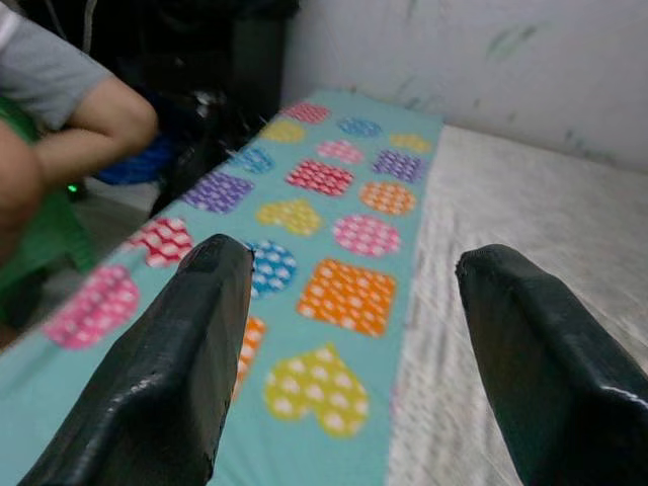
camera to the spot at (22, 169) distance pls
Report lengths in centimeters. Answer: 63.7 centimeters
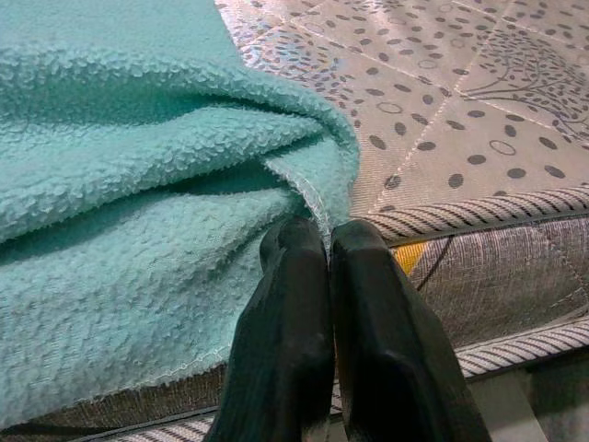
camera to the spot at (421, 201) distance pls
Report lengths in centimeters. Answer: 11.8 centimeters
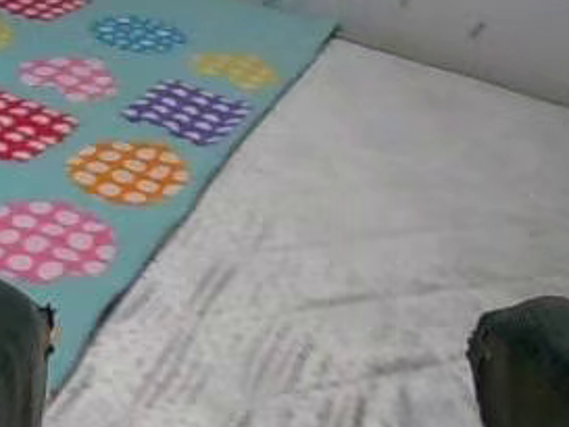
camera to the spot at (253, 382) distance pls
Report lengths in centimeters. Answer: 65.0 centimeters
